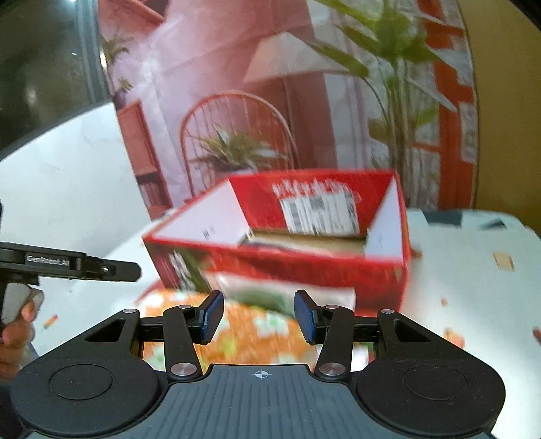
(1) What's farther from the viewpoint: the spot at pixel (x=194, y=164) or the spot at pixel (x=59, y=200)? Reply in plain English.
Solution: The farther one is the spot at pixel (x=59, y=200).
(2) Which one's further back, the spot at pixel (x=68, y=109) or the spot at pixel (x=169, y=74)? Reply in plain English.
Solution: the spot at pixel (x=68, y=109)
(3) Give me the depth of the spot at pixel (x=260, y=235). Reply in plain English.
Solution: The depth is 500 millimeters.
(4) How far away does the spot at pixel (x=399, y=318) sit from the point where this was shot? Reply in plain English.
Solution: The camera is 78 millimeters from the spot at pixel (x=399, y=318).
